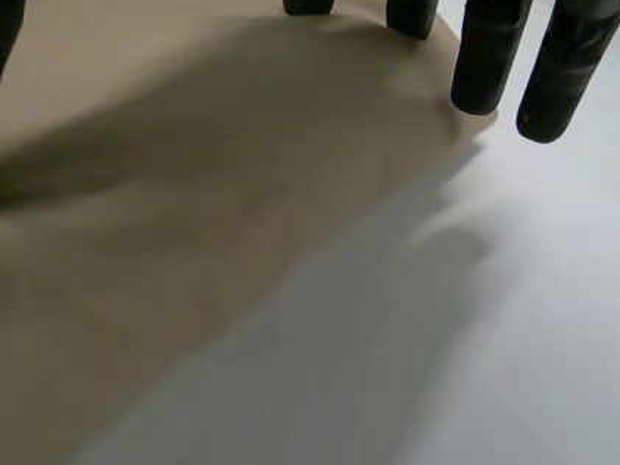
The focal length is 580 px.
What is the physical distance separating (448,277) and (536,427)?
8.2 centimetres

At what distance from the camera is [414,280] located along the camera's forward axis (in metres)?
0.29

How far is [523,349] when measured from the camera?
0.28 m

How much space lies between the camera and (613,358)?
0.948 feet

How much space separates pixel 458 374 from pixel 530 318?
0.06 m

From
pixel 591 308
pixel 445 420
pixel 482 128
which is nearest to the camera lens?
pixel 445 420

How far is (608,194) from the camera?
0.36 m

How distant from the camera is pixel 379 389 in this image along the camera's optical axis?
0.25 metres

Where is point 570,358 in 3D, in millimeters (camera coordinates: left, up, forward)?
(-128, -62, 283)

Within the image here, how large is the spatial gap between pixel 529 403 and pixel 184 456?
0.16m

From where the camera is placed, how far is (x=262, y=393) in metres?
0.24

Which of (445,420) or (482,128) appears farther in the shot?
(482,128)

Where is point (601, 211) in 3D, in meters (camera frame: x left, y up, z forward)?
(-0.175, 0.013, 0.351)

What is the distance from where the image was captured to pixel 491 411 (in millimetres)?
256

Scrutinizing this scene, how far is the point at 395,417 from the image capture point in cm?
24.4

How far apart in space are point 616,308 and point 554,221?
0.193ft

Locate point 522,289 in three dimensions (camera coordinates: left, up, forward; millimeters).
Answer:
(-110, -30, 301)

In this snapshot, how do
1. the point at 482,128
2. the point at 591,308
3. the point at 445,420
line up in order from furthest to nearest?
the point at 482,128 → the point at 591,308 → the point at 445,420

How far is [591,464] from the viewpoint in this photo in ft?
0.83

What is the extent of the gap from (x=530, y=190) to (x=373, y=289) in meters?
0.13

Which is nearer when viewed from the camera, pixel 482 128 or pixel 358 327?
pixel 358 327

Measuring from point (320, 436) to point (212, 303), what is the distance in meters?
0.07
